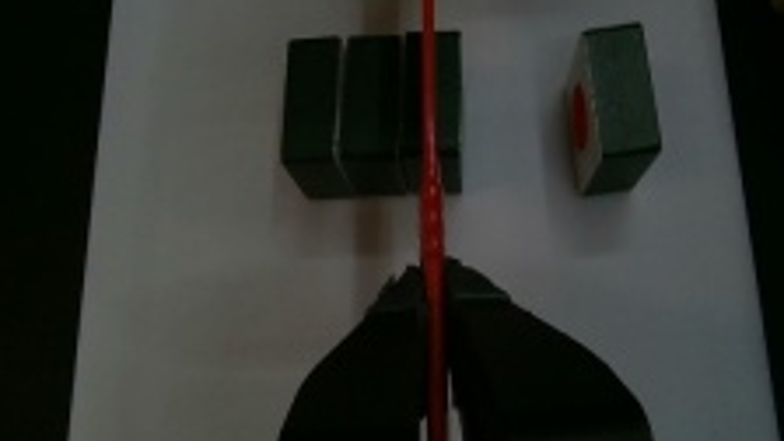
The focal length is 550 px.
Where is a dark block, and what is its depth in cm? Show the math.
Location: (313, 64)
Edges: (286, 121), (338, 117)
Span in pixels = √((338 - 286)² + (121 - 117)²) = 52 px
Real span ≈ 1.8 cm
Depth = focal length × real span / span in pixels = 550 × 1.8 / 52 = 19.0 cm
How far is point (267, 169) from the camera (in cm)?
21.8
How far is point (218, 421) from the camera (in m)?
0.200
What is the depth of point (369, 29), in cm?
22.7
